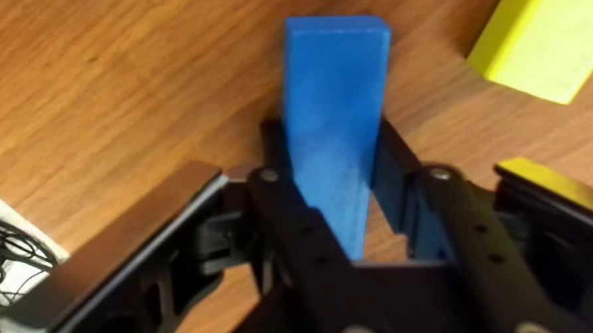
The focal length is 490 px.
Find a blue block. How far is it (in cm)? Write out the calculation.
Location: (335, 79)
Edges: (285, 134), (377, 138)
Span in the image = √((377 - 285)² + (138 - 134)²) = 92 px
True span ≈ 3.0 cm
Depth = focal length × true span / span in the image = 490 × 3.0 / 92 = 16.0 cm
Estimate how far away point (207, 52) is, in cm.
16.6
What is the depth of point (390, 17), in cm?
16.0
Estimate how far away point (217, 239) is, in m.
0.118
